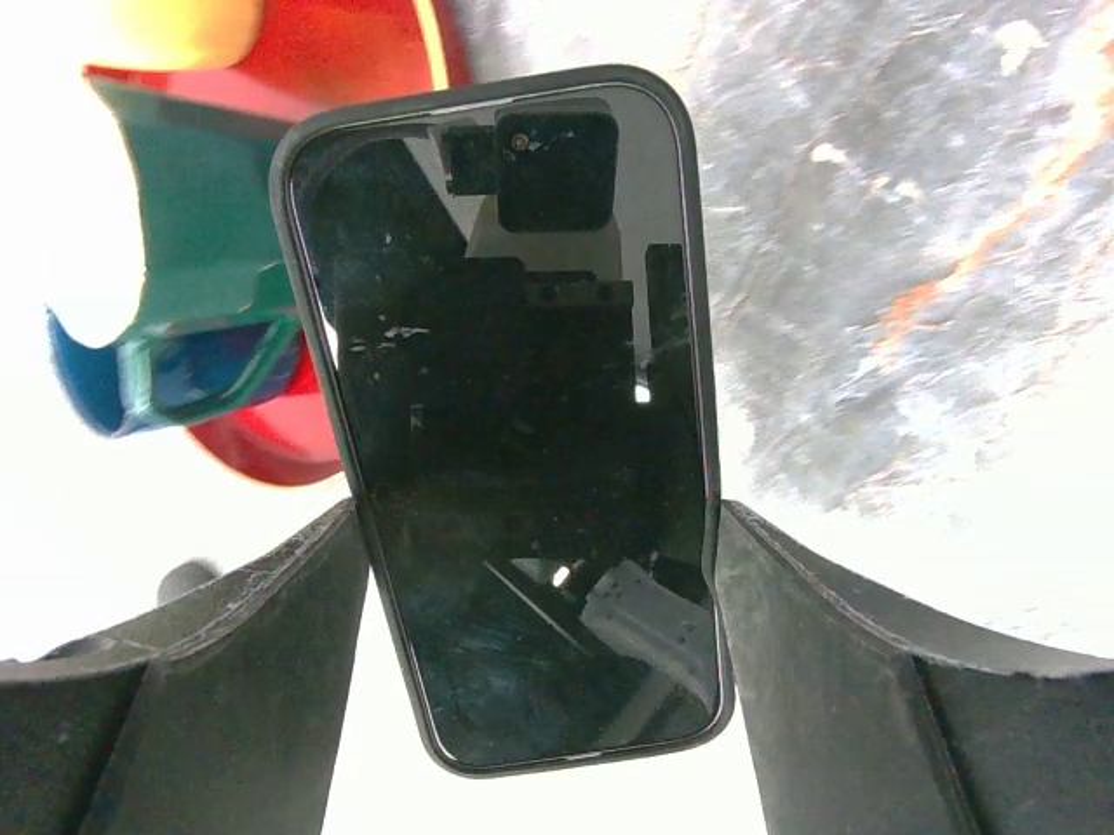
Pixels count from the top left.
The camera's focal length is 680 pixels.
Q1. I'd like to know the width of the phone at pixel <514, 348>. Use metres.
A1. Just about 0.074 metres.

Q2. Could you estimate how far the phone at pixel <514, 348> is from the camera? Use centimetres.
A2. 12.9 centimetres.

